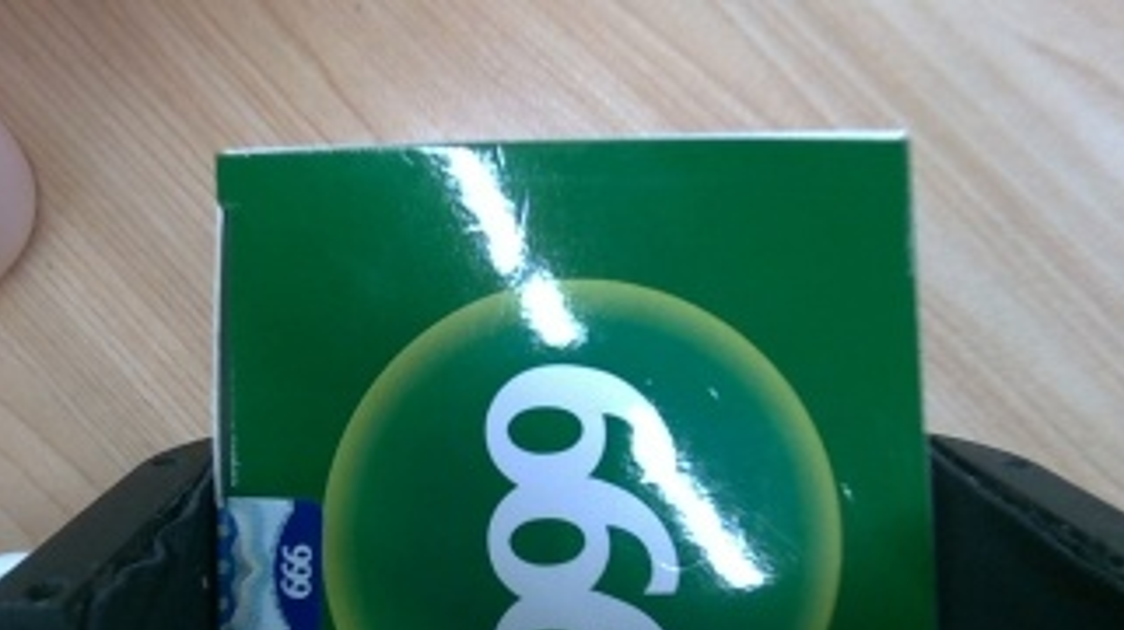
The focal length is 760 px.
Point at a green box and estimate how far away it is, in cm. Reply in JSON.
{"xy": [576, 481], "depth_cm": 7.8}
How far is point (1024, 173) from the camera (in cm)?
15.8
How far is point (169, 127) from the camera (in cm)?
15.8
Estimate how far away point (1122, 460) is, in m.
0.155
